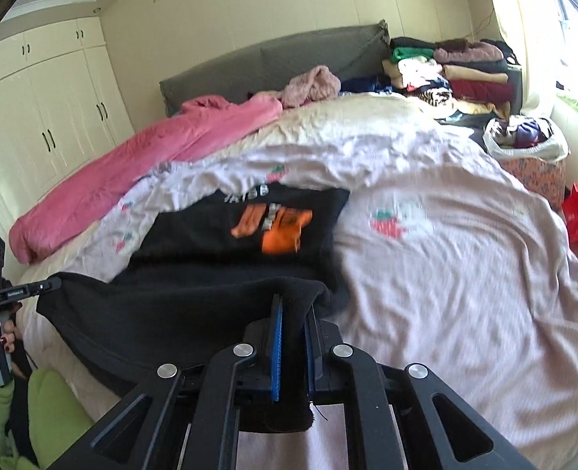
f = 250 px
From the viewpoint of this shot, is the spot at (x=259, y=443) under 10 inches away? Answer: yes
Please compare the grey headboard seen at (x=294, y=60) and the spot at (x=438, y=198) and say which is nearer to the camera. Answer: spot at (x=438, y=198)
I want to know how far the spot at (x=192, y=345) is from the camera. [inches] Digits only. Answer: 6.0
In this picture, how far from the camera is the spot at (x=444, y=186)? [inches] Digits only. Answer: 13.8
